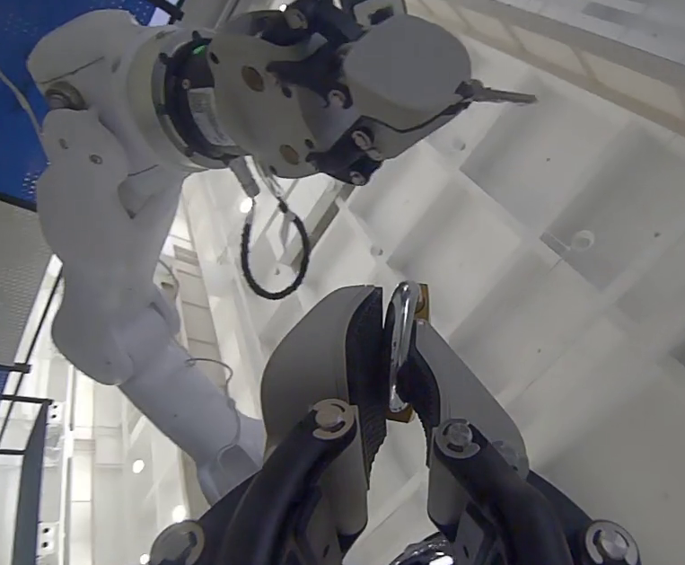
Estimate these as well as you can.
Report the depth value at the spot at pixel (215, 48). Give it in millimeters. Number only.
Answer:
217
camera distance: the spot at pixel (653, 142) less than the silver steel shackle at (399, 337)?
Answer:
no
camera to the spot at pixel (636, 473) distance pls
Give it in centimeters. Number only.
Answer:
300.8
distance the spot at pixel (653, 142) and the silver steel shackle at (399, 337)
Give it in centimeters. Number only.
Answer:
493.0
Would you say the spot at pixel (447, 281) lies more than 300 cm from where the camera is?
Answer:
yes
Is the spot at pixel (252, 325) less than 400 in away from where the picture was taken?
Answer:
yes
